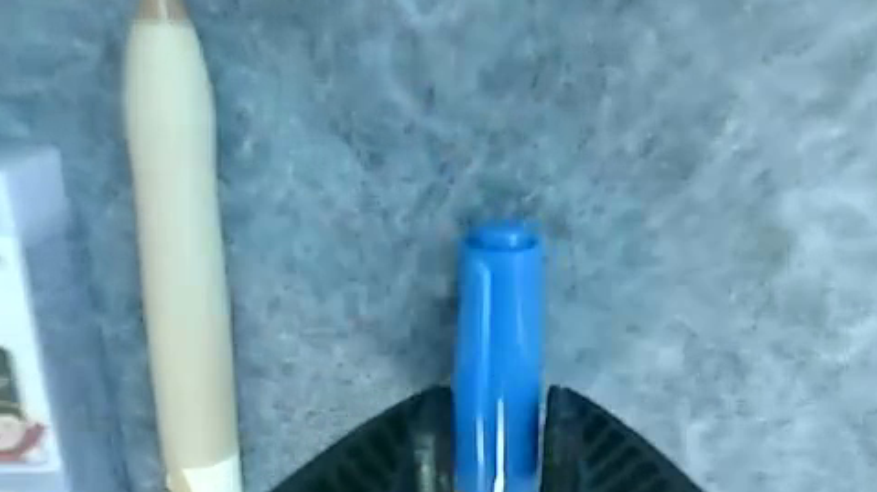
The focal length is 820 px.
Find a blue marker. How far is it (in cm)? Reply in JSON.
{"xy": [500, 273], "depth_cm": 11.5}
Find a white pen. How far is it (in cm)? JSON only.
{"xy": [171, 127], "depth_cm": 11.1}
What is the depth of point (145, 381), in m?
0.13
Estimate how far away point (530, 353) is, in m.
0.12
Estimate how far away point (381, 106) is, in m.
0.12
